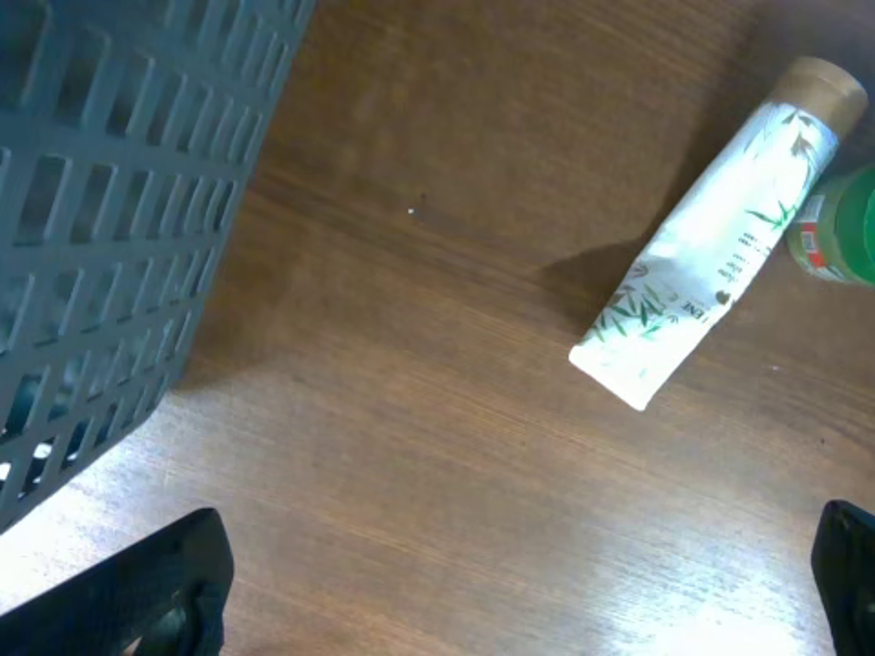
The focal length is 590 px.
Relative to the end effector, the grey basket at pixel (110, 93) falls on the left.
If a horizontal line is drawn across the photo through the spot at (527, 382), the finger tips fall below it.
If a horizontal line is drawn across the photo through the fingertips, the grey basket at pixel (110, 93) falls above it.
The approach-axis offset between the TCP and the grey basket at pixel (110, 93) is 11.9 centimeters.
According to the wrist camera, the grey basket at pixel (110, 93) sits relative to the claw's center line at 5.8 centimeters up.
